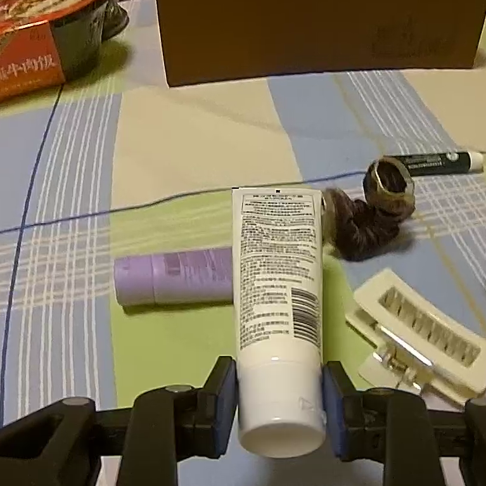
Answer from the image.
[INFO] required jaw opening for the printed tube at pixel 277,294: 3 centimeters
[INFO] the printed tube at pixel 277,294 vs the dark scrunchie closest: The printed tube
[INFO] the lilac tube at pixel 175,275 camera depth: 26 centimeters
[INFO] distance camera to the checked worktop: 35 centimeters
